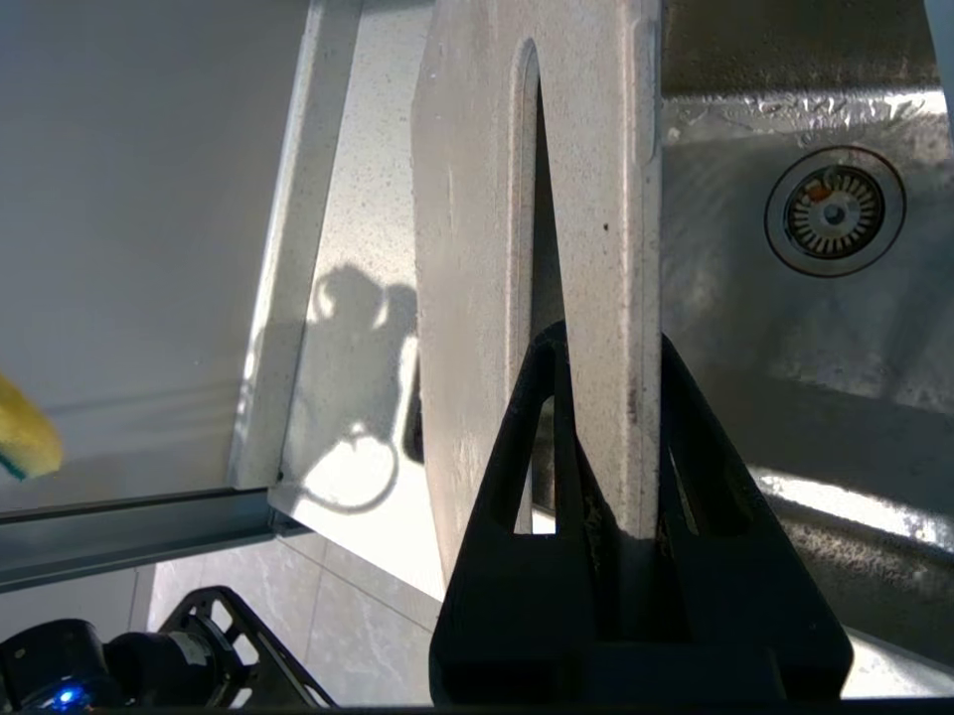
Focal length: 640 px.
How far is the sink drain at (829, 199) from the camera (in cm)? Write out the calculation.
True span ~ 11.4 cm
Endpoints: (811, 154), (857, 269)
Apparent span = sqrt((857 - 811)**2 + (269 - 154)**2) = 124 px
Depth = focal length * true span / apparent span = 640 * 11.4 / 124 = 58.8 cm
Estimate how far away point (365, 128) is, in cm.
60.4
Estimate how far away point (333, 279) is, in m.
0.616
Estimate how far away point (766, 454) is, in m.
0.574
